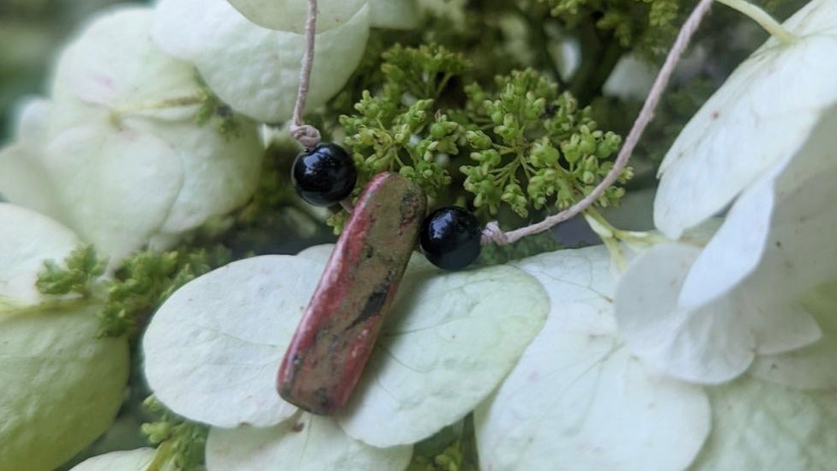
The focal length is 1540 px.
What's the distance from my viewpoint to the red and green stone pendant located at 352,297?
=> 14.8 centimeters
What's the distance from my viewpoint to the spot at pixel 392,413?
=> 14.6 centimeters
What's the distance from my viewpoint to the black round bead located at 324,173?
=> 15.5 centimeters
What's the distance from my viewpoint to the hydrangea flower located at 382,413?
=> 14.6 centimeters
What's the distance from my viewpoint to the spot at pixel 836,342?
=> 14.3 centimeters
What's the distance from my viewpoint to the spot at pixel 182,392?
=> 14.8 centimeters
